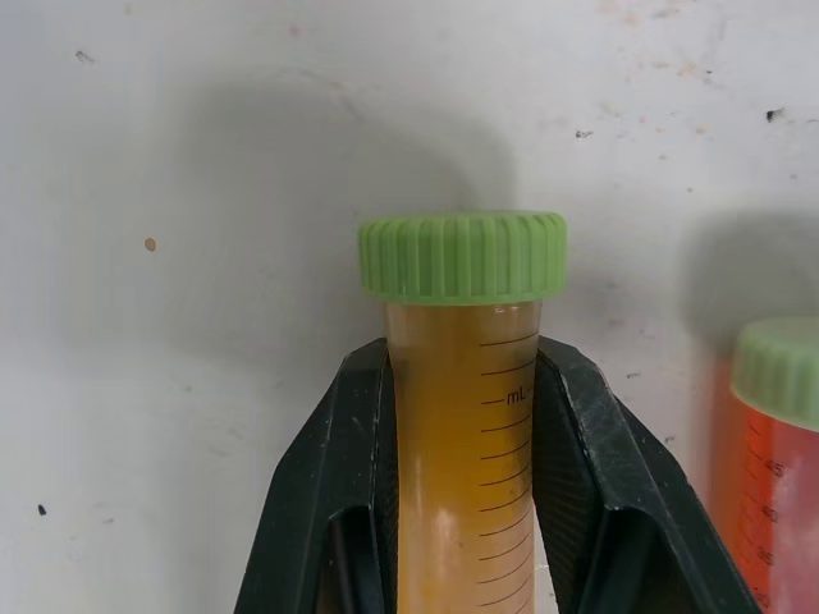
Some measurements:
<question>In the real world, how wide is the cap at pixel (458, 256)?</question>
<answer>1.4 centimetres</answer>
